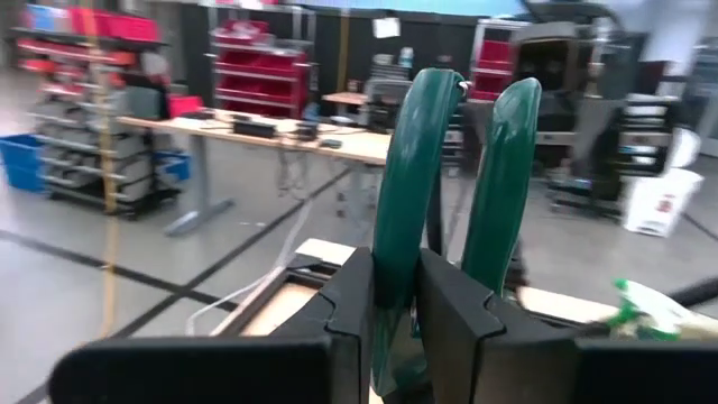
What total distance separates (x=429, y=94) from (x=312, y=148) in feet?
6.44

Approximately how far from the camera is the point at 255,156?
4.36m

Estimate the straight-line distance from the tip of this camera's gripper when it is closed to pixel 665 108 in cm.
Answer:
26.2

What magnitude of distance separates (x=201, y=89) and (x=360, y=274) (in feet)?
18.81

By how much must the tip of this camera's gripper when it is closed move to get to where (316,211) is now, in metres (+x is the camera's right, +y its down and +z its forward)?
(-0.391, 0.034, 2.970)

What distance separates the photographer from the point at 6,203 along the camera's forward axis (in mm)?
2670

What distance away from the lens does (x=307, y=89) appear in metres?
4.73

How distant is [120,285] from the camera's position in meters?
1.95

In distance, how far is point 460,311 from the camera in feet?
0.22

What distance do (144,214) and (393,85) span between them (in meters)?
2.10

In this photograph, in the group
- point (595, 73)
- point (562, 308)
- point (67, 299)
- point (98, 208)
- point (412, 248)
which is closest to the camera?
point (412, 248)

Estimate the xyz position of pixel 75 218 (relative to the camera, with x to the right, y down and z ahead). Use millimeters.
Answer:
(-2049, 93, 2572)

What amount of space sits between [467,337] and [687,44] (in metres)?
5.47

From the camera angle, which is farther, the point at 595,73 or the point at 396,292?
the point at 595,73

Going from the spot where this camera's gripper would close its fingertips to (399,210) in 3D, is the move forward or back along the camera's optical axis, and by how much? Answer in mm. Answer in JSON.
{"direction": "back", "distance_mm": 18}

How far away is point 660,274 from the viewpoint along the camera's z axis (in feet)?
8.49

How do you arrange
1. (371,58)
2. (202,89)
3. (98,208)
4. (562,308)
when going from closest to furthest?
(562,308) → (98,208) → (371,58) → (202,89)

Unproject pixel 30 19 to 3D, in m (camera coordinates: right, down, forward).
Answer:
(-2.084, -1.168, 2.271)

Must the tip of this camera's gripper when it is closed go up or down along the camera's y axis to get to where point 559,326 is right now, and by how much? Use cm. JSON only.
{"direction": "down", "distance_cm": 19.1}

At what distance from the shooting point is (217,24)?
4781 millimetres

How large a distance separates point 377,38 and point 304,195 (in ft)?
7.70

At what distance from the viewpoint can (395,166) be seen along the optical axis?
0.301ft

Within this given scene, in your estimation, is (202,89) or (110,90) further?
(202,89)

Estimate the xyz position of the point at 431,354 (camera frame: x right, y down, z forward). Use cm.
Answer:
(1.6, 3.5, 8.5)

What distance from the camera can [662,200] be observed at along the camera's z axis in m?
3.07

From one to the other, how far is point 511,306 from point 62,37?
3.15m

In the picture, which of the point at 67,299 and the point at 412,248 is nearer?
the point at 412,248
